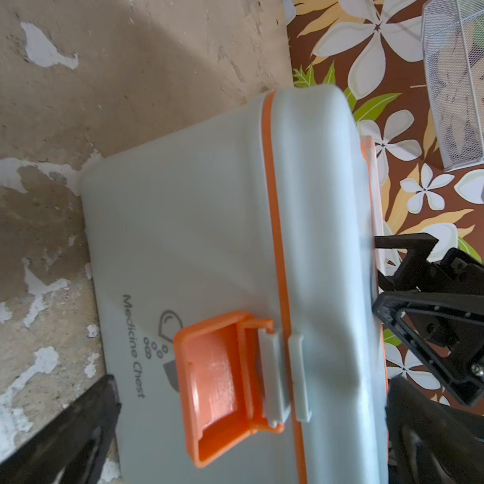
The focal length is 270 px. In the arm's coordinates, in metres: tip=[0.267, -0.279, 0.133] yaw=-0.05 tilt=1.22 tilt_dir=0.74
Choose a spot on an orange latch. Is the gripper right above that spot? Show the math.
Orange latch: pixel (220, 376)
Where the gripper would land: (214, 387)
Offset right in the picture ≈ 0.003 m
Offset up in the picture ≈ 0.004 m
Picture right, in the arm's axes = (cos(yaw), sin(yaw)) = (cos(-0.05), sin(-0.05)) = (0.999, -0.050)
Picture up, in the arm's axes = (-sin(yaw), cos(yaw)) = (0.050, 0.999)
Move = offset right × picture right + offset up × picture up = 0.003 × (0.999, -0.050) + 0.004 × (0.050, 0.999) = (0.003, 0.004) m
Goal = tip + move = (0.267, -0.279) + (0.003, 0.004) = (0.270, -0.275) m
Distance to move = √(0.003² + 0.004²) = 0.005 m
Lined up (within 0.02 m)? 0.005 < 0.02, so yes
